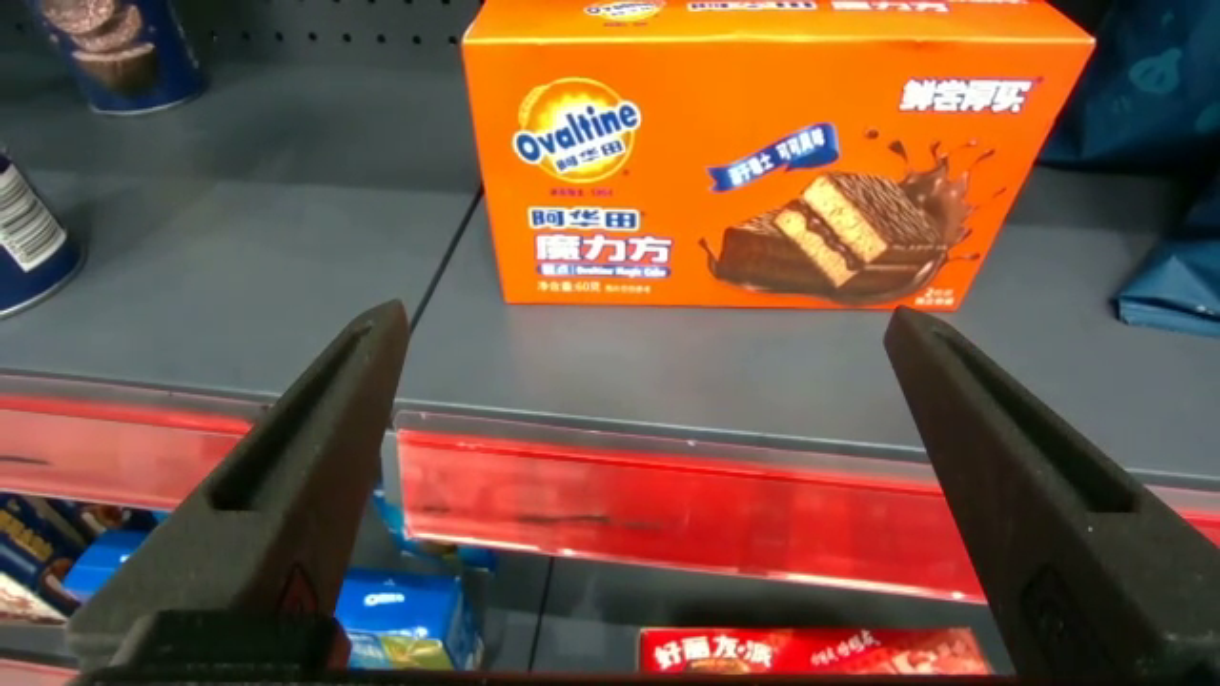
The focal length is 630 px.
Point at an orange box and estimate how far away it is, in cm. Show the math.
Pixel: (752, 153)
Edges: (479, 155), (1034, 155)
Apparent span = 1034 - 479 = 555 px
Physical span: about 19.8 cm
Distance from the camera = focal length * physical span / apparent span = 630 * 19.8 / 555 = 22.5 cm
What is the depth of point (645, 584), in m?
0.645
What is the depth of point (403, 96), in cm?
42.8
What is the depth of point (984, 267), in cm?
29.1
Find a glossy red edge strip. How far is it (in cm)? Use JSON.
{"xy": [845, 530], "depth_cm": 22.1}
